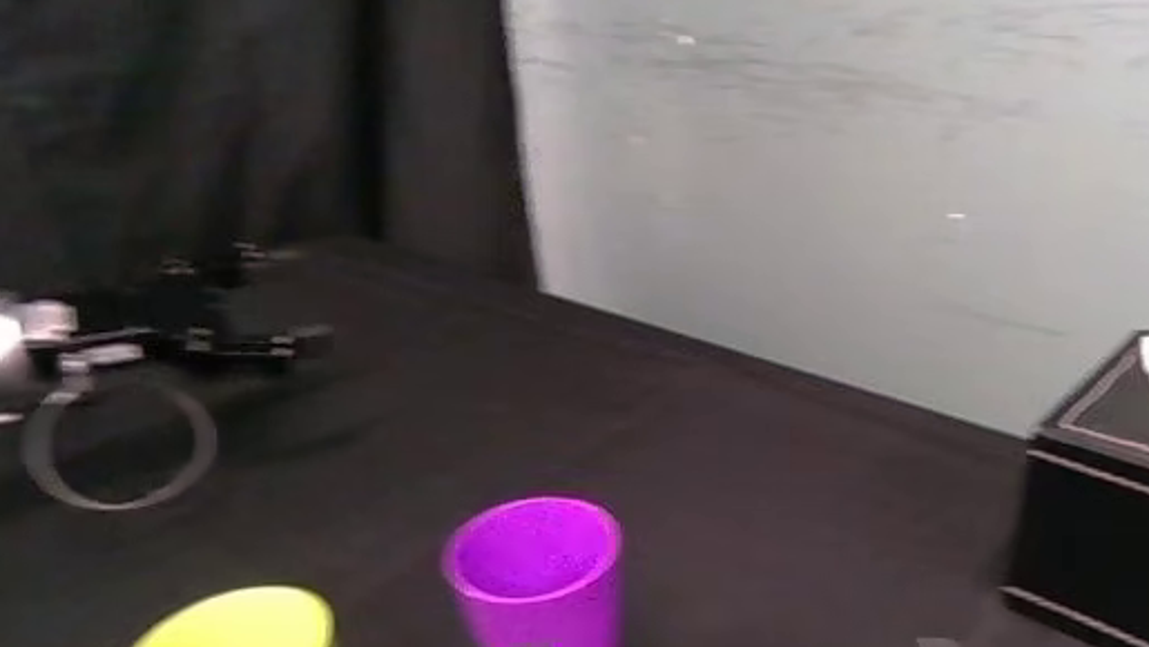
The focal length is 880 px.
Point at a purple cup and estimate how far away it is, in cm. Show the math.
Position in the image: (541, 605)
Edges: (465, 617), (619, 617)
Apparent size = 619 - 465 = 154 px
True size ≈ 5.7 cm
Distance = focal length * true size / apparent size = 880 * 5.7 / 154 = 32.6 cm
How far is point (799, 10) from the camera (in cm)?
80.2
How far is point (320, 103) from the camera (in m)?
0.932
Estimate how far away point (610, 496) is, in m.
0.500
